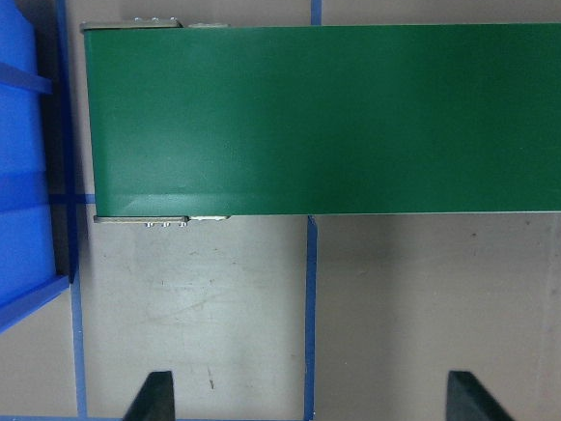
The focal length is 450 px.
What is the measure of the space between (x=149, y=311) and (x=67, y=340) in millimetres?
93

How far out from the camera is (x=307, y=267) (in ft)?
1.483

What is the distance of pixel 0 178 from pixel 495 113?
0.407 meters

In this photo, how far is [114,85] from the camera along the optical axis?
0.365 metres

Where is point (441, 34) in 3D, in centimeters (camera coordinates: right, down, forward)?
(12.8, -14.0, 36.0)

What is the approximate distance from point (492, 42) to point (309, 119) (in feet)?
0.519

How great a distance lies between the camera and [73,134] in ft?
1.436

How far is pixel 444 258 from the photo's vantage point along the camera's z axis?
44.9 cm

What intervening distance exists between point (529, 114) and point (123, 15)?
0.371 m

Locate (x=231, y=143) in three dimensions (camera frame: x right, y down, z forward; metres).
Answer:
(-0.041, -0.055, 0.371)

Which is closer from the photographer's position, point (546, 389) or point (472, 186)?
point (472, 186)

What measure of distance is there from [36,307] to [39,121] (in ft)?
0.569

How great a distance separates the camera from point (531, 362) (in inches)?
18.18

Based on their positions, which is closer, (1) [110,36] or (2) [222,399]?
(1) [110,36]

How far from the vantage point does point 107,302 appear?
1.505 feet

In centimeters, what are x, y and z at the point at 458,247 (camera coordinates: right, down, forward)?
(17.8, 3.7, 44.8)

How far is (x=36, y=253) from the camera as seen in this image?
416 millimetres

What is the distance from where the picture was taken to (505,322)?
0.457 m

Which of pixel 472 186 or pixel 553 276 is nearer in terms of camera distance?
pixel 472 186

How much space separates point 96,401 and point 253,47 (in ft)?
1.287

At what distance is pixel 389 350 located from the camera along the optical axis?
462mm
